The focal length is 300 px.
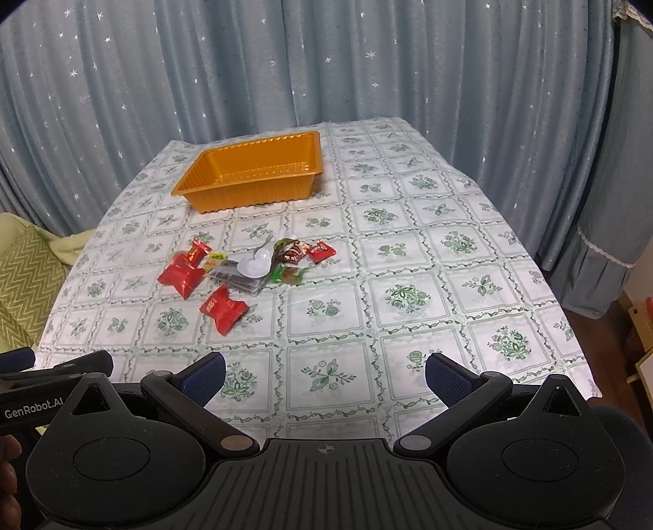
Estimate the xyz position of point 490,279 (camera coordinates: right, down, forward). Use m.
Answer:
(0.215, -0.002, 0.357)

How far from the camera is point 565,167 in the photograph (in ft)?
3.126

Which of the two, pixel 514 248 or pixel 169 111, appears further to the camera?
pixel 169 111

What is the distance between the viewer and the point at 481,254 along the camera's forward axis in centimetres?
39.1

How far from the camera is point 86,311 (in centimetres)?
39.6

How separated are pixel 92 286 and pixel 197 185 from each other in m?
0.289

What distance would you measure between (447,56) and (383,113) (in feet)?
1.057

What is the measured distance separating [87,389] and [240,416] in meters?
0.236

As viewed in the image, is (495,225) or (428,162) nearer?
(495,225)

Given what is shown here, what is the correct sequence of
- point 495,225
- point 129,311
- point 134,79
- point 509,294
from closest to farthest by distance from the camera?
1. point 509,294
2. point 129,311
3. point 495,225
4. point 134,79

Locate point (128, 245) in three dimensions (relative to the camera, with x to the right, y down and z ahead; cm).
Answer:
(-39.1, -7.2, 51.3)

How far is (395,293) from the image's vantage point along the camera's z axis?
0.364 m

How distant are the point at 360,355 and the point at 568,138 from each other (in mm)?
1286

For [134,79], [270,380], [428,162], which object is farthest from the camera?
[134,79]

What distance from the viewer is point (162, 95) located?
0.745 meters

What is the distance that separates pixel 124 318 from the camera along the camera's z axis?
37.9cm

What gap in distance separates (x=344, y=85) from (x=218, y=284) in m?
0.784

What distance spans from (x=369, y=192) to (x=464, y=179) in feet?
0.672

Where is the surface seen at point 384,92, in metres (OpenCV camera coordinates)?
(0.181, -0.587, 0.803)

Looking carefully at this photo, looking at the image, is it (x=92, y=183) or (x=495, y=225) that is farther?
(x=92, y=183)

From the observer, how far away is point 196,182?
558 millimetres

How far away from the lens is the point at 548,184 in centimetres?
103.1

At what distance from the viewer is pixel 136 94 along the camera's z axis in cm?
72.0
